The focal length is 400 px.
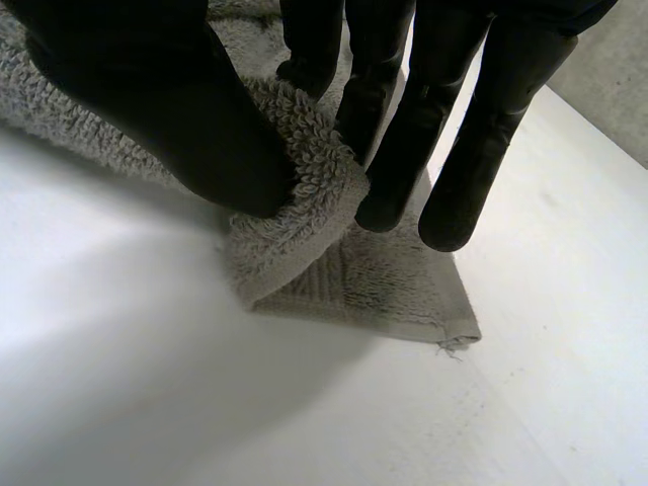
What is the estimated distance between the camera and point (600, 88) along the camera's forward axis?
1.816ft

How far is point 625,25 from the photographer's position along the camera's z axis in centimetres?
51.9

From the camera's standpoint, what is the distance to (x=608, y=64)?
1.776ft

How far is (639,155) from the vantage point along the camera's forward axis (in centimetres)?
53.9

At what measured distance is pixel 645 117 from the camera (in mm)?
527
